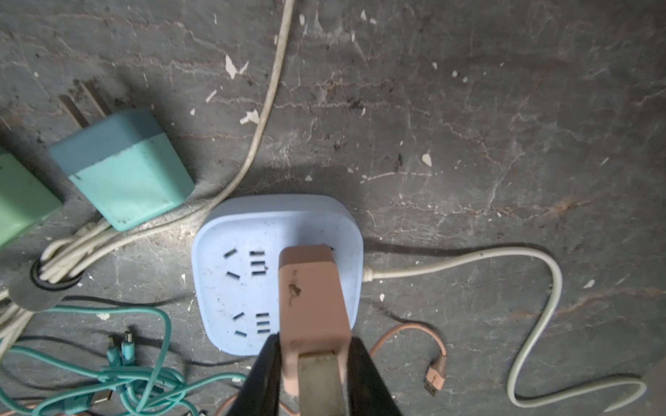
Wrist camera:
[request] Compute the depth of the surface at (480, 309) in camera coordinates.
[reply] 23cm
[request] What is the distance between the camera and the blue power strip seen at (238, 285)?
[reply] 13cm
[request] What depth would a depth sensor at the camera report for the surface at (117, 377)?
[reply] 16cm
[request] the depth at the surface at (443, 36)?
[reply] 14cm
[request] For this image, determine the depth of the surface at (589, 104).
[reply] 17cm
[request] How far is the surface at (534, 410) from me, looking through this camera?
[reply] 31cm
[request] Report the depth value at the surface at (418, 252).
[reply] 19cm
